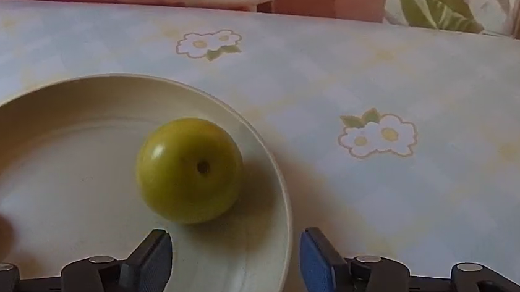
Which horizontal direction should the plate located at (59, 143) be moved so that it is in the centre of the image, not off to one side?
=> Right
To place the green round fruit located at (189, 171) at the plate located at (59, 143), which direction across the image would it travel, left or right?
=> Left
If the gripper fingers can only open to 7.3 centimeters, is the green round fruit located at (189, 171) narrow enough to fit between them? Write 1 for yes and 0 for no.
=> 1
